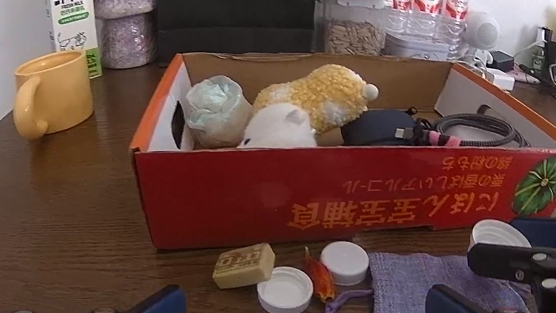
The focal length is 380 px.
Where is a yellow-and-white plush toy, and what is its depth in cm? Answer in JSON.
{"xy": [332, 94], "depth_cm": 30.0}
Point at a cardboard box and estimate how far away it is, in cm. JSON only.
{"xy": [201, 198], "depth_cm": 20.6}
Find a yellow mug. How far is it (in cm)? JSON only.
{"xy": [55, 98], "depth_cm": 33.8}
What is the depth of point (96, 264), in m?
0.211
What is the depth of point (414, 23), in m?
0.638
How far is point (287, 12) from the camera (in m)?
0.549
